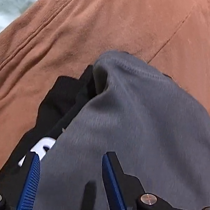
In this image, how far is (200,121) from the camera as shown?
173 mm

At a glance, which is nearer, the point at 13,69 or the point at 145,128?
the point at 145,128

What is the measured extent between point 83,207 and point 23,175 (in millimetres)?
53

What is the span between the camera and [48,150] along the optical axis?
0.143 metres

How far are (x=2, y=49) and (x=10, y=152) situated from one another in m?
0.104

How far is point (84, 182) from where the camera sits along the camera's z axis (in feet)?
0.426

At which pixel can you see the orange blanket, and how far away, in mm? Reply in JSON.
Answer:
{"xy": [138, 5], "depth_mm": 231}

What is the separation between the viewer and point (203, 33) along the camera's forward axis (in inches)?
11.23

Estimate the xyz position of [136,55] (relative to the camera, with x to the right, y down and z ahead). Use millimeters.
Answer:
(34, -52, 220)

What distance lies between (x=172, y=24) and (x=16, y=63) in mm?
189

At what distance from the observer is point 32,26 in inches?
8.24

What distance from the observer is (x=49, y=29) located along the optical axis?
0.215m

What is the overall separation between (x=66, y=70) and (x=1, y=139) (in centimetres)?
9.8

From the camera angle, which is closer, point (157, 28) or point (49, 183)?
point (49, 183)

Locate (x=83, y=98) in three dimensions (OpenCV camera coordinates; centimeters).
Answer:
(-1.8, -0.6, 17.8)

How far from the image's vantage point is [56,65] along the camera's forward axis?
220 millimetres

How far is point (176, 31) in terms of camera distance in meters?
0.244

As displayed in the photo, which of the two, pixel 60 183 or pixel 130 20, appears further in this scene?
pixel 130 20
